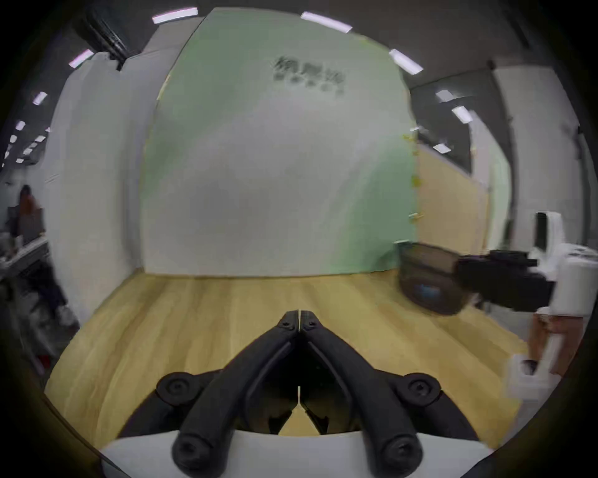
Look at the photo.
Q1. The point at 418,139 farther than the point at 269,139 by?
A1. Just about 19.1 cm.

Q2. Check whether the point at 335,224 lies at a greater depth than the point at 171,321. Write 1 for yes and 0 for no.
A2. 1

Q3. What's the distance to the point at 226,107 from the camera position?
A3. 44.8 cm from the camera.

Q4. What is the depth value of the point at 332,173?
A4. Roughly 58.9 cm.

Q5. The point at 203,205 and the point at 226,107: distance?
A5. It's about 34.1 cm.

